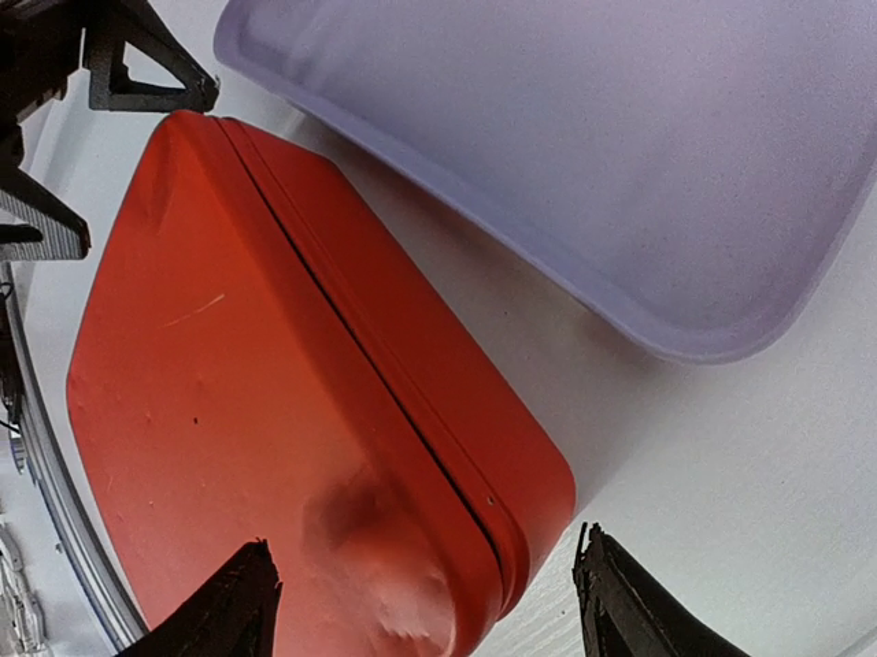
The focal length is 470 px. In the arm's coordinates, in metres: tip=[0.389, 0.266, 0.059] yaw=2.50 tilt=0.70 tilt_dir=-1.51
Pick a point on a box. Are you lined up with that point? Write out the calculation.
Box: at (276, 383)
Where the gripper would land if lowered straight down: (425, 569)
Offset right in the picture ≈ -0.035 m
Offset up in the picture ≈ 0.040 m
Picture right, in the arm's axes = (cos(yaw), sin(yaw)) = (cos(2.50), sin(2.50)) = (-0.801, 0.598)
Picture up, in the arm's axes = (-sin(yaw), cos(yaw)) = (-0.598, -0.801)
Move = offset right × picture right + offset up × picture up = -0.035 × (-0.801, 0.598) + 0.040 × (-0.598, -0.801) = (0.004, -0.053) m
Target = tip + move = (0.389, 0.266) + (0.004, -0.053) = (0.393, 0.213) m
Distance to move = √(0.004² + (-0.053)²) = 0.053 m
Lined up (within 0.02 m)? 0.053 ≥ 0.02, so no
